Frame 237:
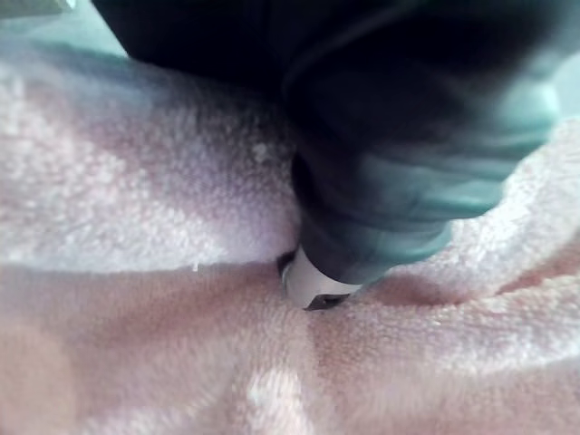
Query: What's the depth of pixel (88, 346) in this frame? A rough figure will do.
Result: 5 in.
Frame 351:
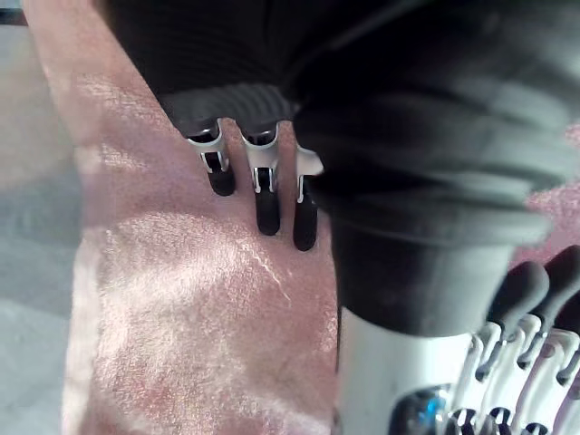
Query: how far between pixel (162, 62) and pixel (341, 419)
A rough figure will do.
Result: 4 in.
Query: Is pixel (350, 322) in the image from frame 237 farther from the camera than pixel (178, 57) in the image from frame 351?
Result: Yes.
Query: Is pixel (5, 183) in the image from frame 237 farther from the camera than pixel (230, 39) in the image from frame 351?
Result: Yes.
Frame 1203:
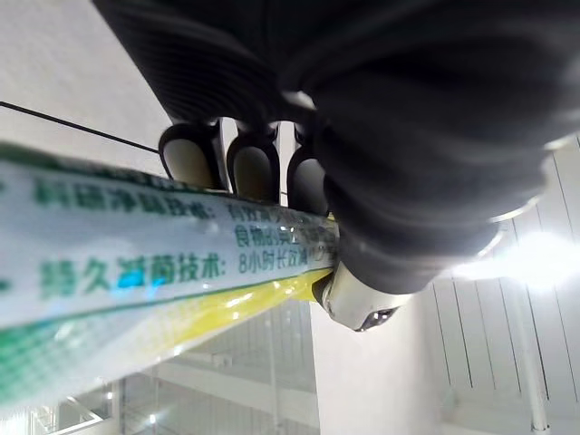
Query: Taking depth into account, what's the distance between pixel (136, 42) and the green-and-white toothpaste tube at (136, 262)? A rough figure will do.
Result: 2 in.
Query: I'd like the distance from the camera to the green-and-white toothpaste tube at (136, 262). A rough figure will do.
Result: 2 in.
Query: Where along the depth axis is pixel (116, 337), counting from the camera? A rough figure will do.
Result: 2 in.
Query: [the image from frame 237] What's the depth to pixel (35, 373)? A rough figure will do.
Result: 4 in.
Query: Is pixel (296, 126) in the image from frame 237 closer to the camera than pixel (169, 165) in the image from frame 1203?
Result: Yes.
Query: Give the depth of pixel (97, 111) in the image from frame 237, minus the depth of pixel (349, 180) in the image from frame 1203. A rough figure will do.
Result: 1 in.
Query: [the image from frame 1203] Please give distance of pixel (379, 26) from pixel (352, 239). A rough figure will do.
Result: 2 in.
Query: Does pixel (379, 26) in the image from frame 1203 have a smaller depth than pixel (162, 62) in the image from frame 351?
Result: Yes.
